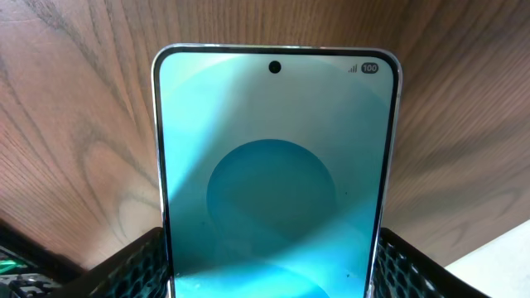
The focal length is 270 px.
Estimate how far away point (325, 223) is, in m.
0.085
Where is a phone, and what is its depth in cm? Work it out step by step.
Position in the image: (275, 114)
Endpoints: (159, 171), (387, 171)
Size in the image = 387 - 159 = 228 px
True size ~ 6.7 cm
Distance from the camera = focal length * true size / size in the image = 270 * 6.7 / 228 = 7.9 cm
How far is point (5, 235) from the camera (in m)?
0.329
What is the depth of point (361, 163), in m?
0.078
